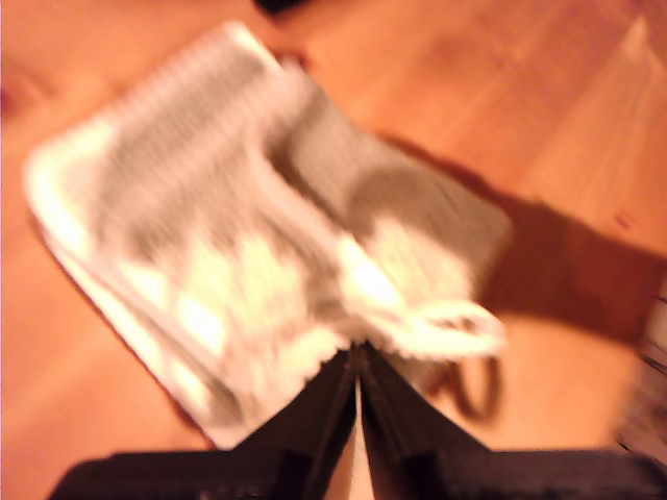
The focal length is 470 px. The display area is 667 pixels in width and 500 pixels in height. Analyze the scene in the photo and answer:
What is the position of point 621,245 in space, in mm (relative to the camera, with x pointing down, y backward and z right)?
(-7, -249, 145)

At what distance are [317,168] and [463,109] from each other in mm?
109

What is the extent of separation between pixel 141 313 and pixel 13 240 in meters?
0.07

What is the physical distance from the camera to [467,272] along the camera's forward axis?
22.2cm

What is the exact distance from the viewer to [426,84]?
0.939ft

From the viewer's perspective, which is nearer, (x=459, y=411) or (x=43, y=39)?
(x=459, y=411)

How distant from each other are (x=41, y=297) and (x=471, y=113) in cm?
23.8

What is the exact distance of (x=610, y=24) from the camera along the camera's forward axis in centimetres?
35.7

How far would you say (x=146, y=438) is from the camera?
0.17 m

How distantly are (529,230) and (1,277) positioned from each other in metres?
0.24

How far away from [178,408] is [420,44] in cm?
25.7

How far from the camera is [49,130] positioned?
0.22 metres

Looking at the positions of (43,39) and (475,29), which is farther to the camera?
(475,29)

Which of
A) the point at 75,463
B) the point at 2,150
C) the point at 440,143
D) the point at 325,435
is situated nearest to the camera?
the point at 325,435

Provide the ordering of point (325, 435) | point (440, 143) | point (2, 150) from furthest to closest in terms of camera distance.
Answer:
point (440, 143) > point (2, 150) > point (325, 435)

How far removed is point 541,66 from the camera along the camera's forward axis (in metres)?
0.32

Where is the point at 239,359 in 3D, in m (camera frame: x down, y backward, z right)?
(0.037, -0.171, -0.038)

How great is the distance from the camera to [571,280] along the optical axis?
9.12 inches

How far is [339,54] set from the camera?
0.933ft

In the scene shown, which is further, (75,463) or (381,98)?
(381,98)

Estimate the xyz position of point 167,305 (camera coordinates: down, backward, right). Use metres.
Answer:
(0.017, -0.174, -0.065)

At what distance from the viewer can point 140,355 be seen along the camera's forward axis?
175mm

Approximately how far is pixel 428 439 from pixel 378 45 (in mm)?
270
